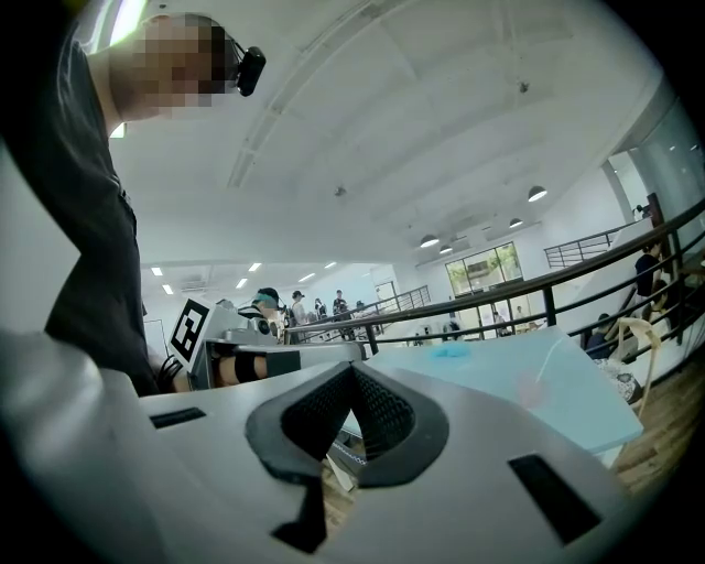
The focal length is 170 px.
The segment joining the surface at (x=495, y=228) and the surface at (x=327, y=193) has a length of 6.65 metres.
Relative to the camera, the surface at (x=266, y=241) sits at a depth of 2.72 metres.
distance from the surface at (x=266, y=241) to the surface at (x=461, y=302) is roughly 2.95 metres
